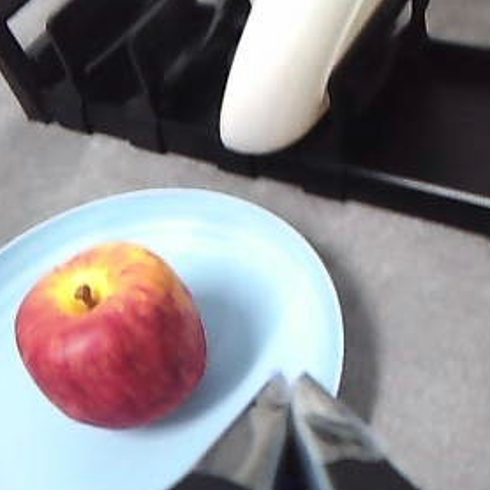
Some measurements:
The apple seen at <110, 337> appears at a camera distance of 295 millimetres.
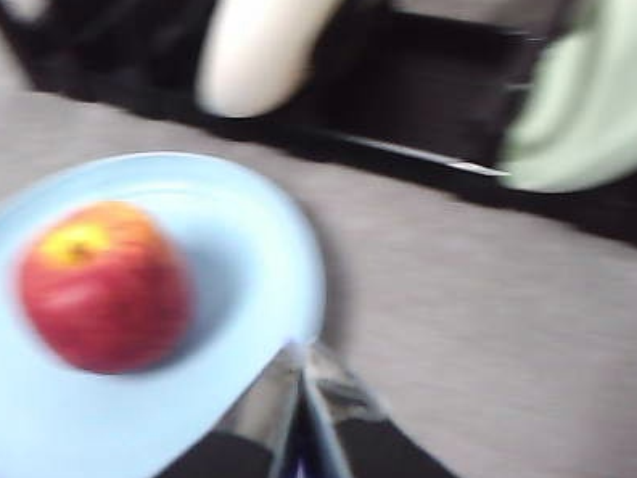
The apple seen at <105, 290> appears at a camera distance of 292 millimetres.
